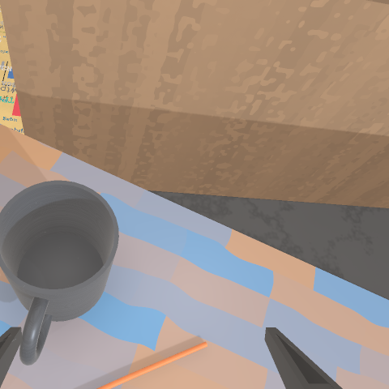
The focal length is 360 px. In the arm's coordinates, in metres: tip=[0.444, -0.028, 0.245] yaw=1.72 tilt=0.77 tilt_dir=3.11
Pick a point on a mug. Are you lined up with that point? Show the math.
Mug: pixel (55, 255)
Spot straight below the gripper: (103, 367)
Offset right in the picture ≈ -0.048 m
Offset up in the picture ≈ 0.088 m
Picture right, in the arm's axes = (cos(yaw), sin(yaw)) = (cos(1.72), sin(1.72)) = (-0.149, 0.989)
Picture up, in the arm's axes = (-sin(yaw), cos(yaw)) = (-0.989, -0.149)
Move = offset right · picture right + offset up · picture up = -0.048 · (-0.149, 0.989) + 0.088 · (-0.989, -0.149) = (-0.080, -0.061) m
Target = tip + move = (0.444, -0.028) + (-0.080, -0.061) = (0.364, -0.089) m
Distance to move = √((-0.080)² + (-0.061)²) = 0.101 m
Lined up (within 0.02 m)? 0.101 ≥ 0.02, so no
